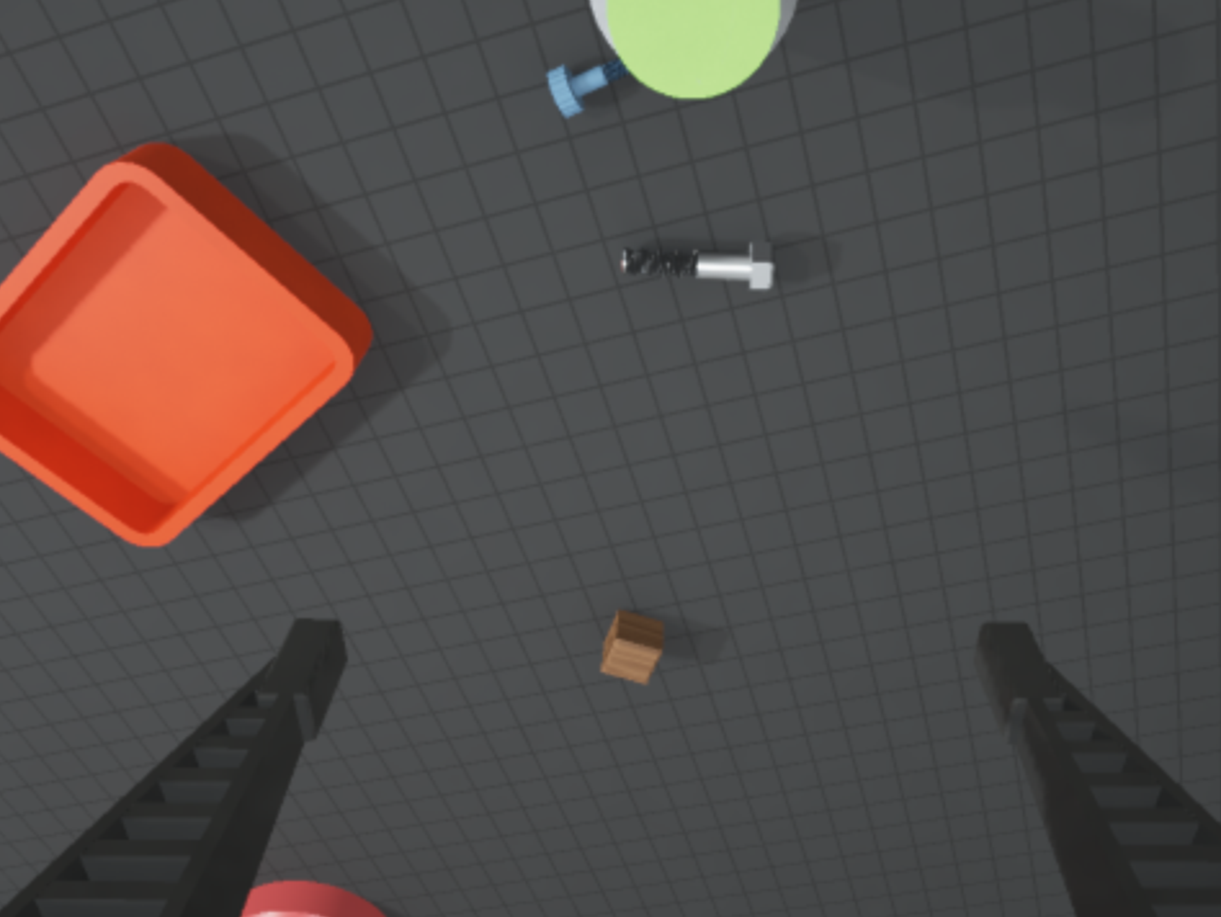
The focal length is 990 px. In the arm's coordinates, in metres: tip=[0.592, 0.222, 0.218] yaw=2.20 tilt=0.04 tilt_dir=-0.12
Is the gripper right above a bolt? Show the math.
Bolt: pixel (709, 264)
Spot straight below the gripper: (679, 221)
Offset right in the picture ~ 0.010 m
Offset up in the picture ~ -0.010 m
Picture right, in the arm's axes = (cos(yaw), sin(yaw)) = (cos(2.20), sin(2.20)) = (-0.589, 0.808)
Picture up, in the arm's axes = (-sin(yaw), cos(yaw)) = (-0.808, -0.589)
Move = offset right * picture right + offset up * picture up = 0.010 * (-0.589, 0.808) + (-0.010) * (-0.808, -0.589) = (0.002, 0.014) m
New position = tip + move = (0.592, 0.222) + (0.002, 0.014) = (0.594, 0.236) m
Distance to move = sqrt(0.002**2 + 0.014**2) = 0.014 m
Lined up (within 0.02 m)? 0.014 < 0.02, so yes
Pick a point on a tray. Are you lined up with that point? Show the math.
Tray: pixel (150, 346)
Spot straight below the gripper: (679, 221)
Offset right in the picture ~ -0.191 m
Offset up in the picture ~ -0.049 m
Picture right, in the arm's axes = (cos(yaw), sin(yaw)) = (cos(2.20), sin(2.20)) = (-0.589, 0.808)
Picture up, in the arm's axes = (-sin(yaw), cos(yaw)) = (-0.808, -0.589)
Move = offset right * picture right + offset up * picture up = -0.191 * (-0.589, 0.808) + (-0.049) * (-0.808, -0.589) = (0.152, -0.125) m
New position = tip + move = (0.592, 0.222) + (0.152, -0.125) = (0.744, 0.097) m
Distance to move = sqrt(0.152**2 + (-0.125)**2) = 0.197 m
Lined up (within 0.02 m)? 0.197 >= 0.02, so no
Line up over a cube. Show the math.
Cube: pixel (632, 647)
Spot straight below the gripper: (679, 221)
Offset right in the picture ~ -0.018 m
Offset up in the picture ~ -0.174 m
Picture right, in the arm's axes = (cos(yaw), sin(yaw)) = (cos(2.20), sin(2.20)) = (-0.589, 0.808)
Picture up, in the arm's axes = (-sin(yaw), cos(yaw)) = (-0.808, -0.589)
Move = offset right * picture right + offset up * picture up = -0.018 * (-0.589, 0.808) + (-0.174) * (-0.808, -0.589) = (0.151, 0.088) m
New position = tip + move = (0.592, 0.222) + (0.151, 0.088) = (0.743, 0.310) m
Distance to move = sqrt(0.151**2 + 0.088**2) = 0.175 m
Lined up before moving (within 0.02 m)? 0.175 >= 0.02, so no
